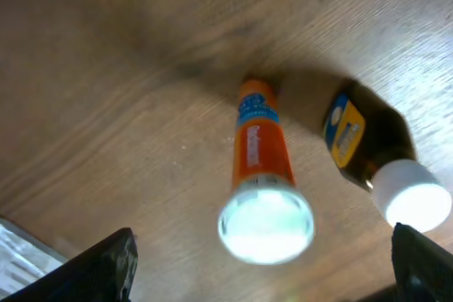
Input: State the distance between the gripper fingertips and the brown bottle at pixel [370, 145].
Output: Approximately 3.8 in
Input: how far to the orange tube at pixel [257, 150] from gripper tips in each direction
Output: 0.1 in right, 0.5 in up, 1.6 in forward
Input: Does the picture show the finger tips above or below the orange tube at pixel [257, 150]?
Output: Below
